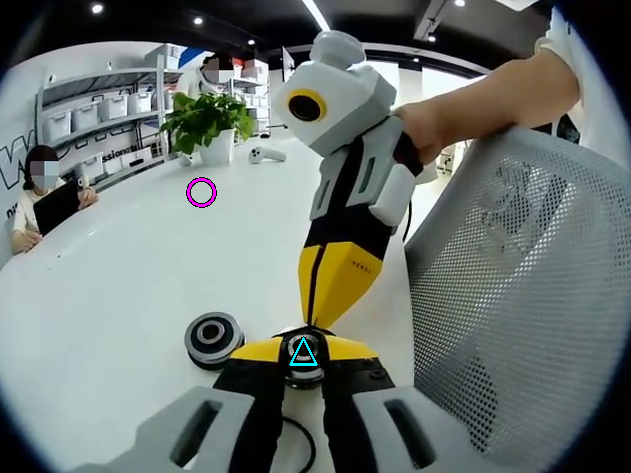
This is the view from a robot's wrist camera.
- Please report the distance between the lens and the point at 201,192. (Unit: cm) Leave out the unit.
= 44.4
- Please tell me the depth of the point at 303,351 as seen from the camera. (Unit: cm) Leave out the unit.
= 12.0
